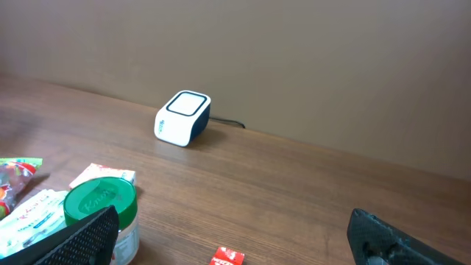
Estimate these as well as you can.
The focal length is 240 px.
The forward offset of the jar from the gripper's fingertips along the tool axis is 123mm.
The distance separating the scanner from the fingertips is 436mm.
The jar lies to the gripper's left.
